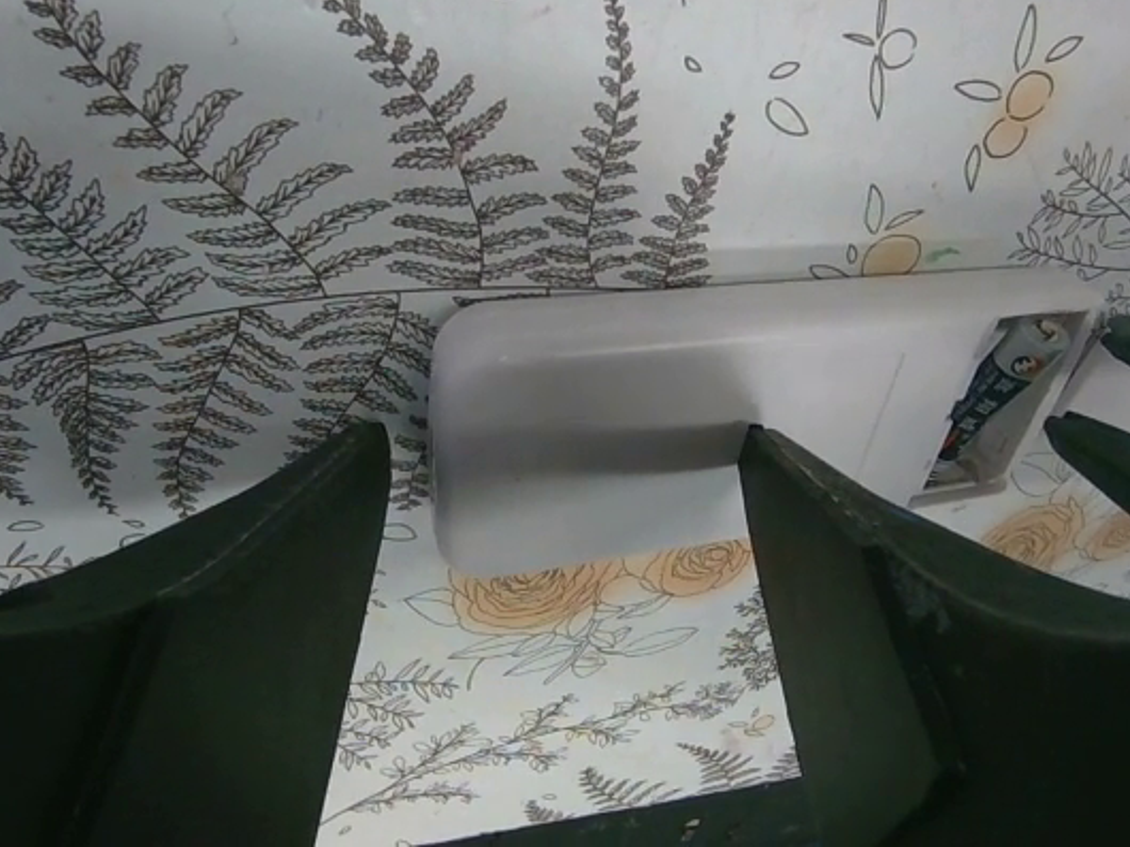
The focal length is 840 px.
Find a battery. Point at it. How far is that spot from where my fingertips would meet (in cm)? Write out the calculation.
Where the fingertips would meet: at (564, 444), depth ~ 14.9 cm
Battery: at (1030, 344), depth ~ 16.4 cm
Ahead = object depth - fingertip depth = 16.4 - 14.9 = 1.5 cm
Right of the fingertips ~ 9.2 cm
Down from the fingertips ~ -1.8 cm
Total distance = sqrt(ahead**2 + right**2 + down**2) = sqrt(1.5**2 + 9.2**2 + (-1.8)**2) = 9.5 cm
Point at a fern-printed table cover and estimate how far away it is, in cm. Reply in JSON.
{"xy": [269, 99], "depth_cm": 11.3}
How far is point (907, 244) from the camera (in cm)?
16.0
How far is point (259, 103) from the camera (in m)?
0.112
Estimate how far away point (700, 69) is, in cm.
12.8
